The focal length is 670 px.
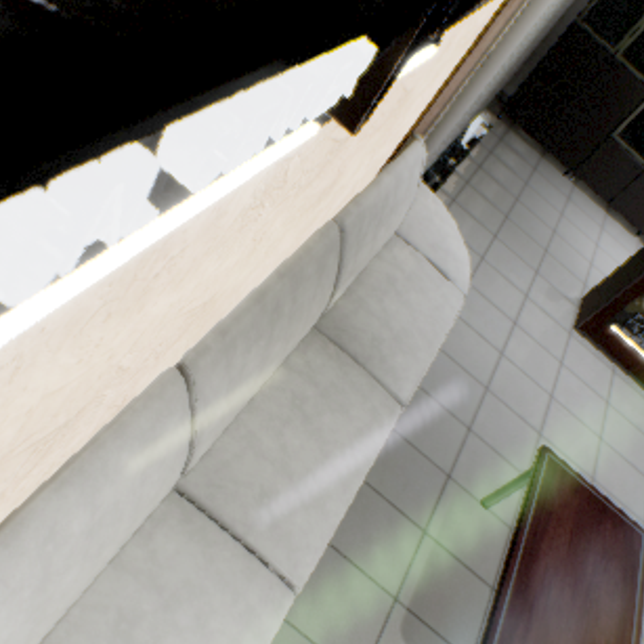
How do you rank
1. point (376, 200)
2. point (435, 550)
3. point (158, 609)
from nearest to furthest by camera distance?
1. point (158, 609)
2. point (376, 200)
3. point (435, 550)

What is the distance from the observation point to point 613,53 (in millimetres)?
7729

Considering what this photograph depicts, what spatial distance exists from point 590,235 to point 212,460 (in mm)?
6369

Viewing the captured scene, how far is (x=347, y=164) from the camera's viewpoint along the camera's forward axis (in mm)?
2900

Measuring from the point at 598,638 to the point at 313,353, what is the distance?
6.15ft

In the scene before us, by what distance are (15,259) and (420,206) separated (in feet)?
13.4

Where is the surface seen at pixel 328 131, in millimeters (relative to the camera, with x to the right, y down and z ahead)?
(7, -530, 2074)

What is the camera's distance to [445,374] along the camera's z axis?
15.4ft

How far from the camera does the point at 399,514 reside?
11.8ft

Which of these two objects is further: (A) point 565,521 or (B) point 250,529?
(A) point 565,521

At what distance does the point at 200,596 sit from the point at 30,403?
103 cm

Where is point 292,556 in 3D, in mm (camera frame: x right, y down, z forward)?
(-110, 866, 2344)

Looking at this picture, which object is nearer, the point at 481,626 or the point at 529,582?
the point at 529,582

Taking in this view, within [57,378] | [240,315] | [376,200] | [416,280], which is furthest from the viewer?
[416,280]

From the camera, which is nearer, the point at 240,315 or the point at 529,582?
the point at 240,315

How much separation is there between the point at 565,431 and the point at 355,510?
7.38 ft

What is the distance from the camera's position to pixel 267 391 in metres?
2.77

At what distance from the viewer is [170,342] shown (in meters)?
2.20

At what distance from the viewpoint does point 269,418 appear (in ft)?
8.76

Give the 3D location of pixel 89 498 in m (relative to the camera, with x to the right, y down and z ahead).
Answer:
(-0.59, 0.45, 1.61)

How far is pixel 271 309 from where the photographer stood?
2.44 m

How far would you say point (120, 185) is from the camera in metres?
0.69

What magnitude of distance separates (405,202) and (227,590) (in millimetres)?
2442
